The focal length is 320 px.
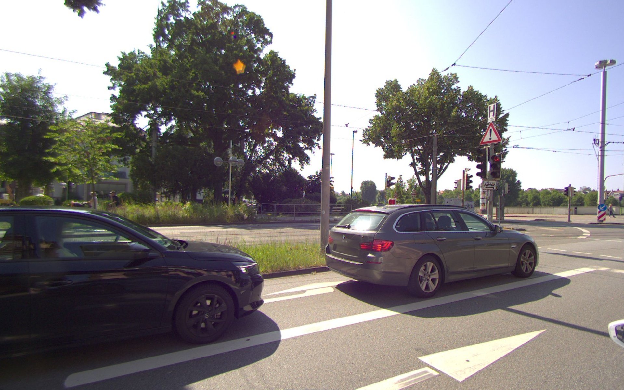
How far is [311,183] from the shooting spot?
4181 centimetres

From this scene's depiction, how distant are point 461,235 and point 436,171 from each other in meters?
30.2

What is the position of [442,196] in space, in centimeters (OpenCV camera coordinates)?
(1130, -10, 2818)

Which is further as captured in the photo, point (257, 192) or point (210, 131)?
point (257, 192)

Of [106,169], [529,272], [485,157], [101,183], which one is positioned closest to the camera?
[529,272]

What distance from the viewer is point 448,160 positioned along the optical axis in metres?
32.7

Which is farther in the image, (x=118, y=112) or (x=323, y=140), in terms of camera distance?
(x=118, y=112)

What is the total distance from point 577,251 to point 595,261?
1686 mm

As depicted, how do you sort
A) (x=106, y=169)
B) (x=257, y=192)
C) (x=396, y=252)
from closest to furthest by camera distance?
(x=396, y=252)
(x=106, y=169)
(x=257, y=192)

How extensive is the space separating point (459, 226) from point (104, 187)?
7315cm

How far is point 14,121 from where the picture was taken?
33.8 meters

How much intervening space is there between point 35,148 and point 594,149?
52.8 meters

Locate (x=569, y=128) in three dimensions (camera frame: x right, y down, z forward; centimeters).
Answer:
(1291, -337, 1618)

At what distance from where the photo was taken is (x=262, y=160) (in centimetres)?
4361

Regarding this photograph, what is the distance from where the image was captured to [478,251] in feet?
19.8

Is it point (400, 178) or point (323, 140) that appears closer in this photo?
point (323, 140)

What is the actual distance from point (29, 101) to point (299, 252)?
3794cm

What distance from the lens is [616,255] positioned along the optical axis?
8.87 m

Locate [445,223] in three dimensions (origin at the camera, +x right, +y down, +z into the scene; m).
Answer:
(2.48, 0.48, 6.07)

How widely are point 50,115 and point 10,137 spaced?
15.8 ft

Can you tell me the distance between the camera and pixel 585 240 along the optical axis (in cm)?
1210

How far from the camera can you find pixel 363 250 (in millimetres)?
4954

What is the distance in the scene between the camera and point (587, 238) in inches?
506
